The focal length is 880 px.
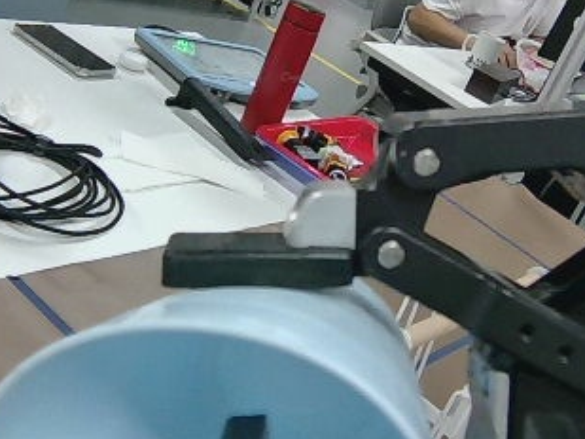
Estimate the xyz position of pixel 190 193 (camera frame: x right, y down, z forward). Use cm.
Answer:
(-13.2, -3.4, 115.0)

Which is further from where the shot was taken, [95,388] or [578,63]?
[578,63]

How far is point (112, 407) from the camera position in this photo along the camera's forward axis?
0.587 feet

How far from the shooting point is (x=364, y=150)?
1.466 metres

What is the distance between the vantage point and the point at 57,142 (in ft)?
3.722

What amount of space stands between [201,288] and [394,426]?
0.149 ft

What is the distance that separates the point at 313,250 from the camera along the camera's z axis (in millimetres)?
175

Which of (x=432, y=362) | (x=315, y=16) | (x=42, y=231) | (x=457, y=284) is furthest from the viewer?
(x=315, y=16)

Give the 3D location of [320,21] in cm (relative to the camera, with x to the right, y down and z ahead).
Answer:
(4.4, -30.6, 133.9)

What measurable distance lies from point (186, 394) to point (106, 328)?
21 mm

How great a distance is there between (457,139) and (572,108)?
0.084ft

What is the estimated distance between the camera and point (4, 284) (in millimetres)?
723

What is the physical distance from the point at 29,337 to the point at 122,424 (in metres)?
0.528

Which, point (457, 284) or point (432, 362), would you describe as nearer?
point (457, 284)

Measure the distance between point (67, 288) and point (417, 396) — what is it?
61.4 cm

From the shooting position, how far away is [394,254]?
0.172 meters

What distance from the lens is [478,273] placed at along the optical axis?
6.79 inches

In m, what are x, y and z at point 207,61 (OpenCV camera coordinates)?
(-0.149, -0.276, 1.527)

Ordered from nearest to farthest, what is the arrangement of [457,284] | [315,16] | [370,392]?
[370,392] < [457,284] < [315,16]

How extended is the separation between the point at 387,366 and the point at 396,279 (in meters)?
0.018

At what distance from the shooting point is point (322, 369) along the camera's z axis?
0.512 feet

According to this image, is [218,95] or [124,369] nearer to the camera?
[124,369]

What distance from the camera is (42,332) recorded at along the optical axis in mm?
691
